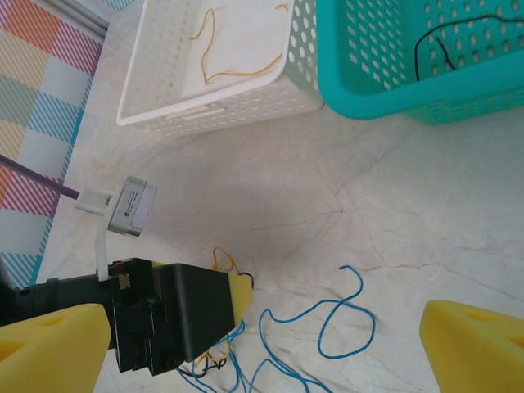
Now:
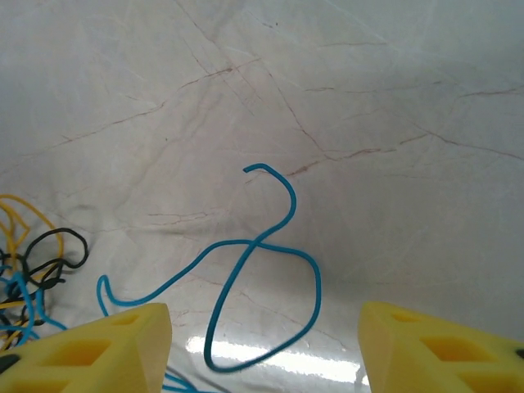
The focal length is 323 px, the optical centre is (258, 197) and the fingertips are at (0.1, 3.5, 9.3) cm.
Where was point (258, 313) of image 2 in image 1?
[340, 338]
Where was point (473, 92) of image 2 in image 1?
[461, 246]
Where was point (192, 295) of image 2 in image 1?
[307, 323]
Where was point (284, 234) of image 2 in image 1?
[357, 300]
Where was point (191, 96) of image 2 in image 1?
[321, 220]
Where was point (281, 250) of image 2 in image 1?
[355, 307]
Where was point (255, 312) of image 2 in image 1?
[338, 337]
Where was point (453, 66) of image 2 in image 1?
[452, 232]
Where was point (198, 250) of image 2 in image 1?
[313, 300]
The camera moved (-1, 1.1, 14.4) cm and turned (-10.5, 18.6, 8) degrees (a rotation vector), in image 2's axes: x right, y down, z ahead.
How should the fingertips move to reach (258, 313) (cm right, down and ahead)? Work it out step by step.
Match in image 1: (340, 338)
Lens distortion: small
Without the rotation = (340, 338) rotated by (10.5, -18.6, -8) degrees = (245, 264)
Parallax in y = 264 - 313 = -49 px
Pixels from centre = 264 - 197 = 67 px
Depth = (focal length · move down - pixels from centre · move ahead) / parallax = (323 · 1.1 - 67 · 14.4) / (-49) = (355.3 - 964.8) / (-49) = -609.5 / (-49) = 12.4 cm
Right of the camera = (x - centre x) · depth / focal length = (258 - 258) · 12.4 / 323 = 0.0 cm
Down from the camera = (y - centre y) · depth / focal length = (313 - 197) · 12.4 / 323 = 4.5 cm
Offset = (right, down, depth) - fingertips = (0.0, 4.5, 12.4) - (0.1, 3.5, 9.3) = (-0.1, 1.0, 3.1) cm
Between the fingers? no
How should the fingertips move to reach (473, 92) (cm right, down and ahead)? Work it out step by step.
Match in image 1: (461, 246)
Lens distortion: small
Without the rotation = (461, 246) rotated by (10.5, -18.6, -8) degrees = (336, 166)
Parallax in x = 336 - 473 = -137 px
Pixels from centre = 336 - 258 = 78 px
Depth = (focal length · move right - pixels from centre · move ahead) / parallax = (323 · (-1) - 78 · 14.4) / (-137) = (-323 - 1123.2) / (-137) = -1446.2 / (-137) = 10.6 cm
Right of the camera = (x - centre x) · depth / focal length = (473 - 258) · 10.6 / 323 = 7.1 cm
Down from the camera = (y - centre y) · depth / focal length = (92 - 197) · 10.6 / 323 = -3.4 cm
Offset = (right, down, depth) - fingertips = (7.1, -3.4, 10.6) - (0.1, 3.5, 9.3) = (7.0, -6.9, 1.3) cm
Between the fingers? no
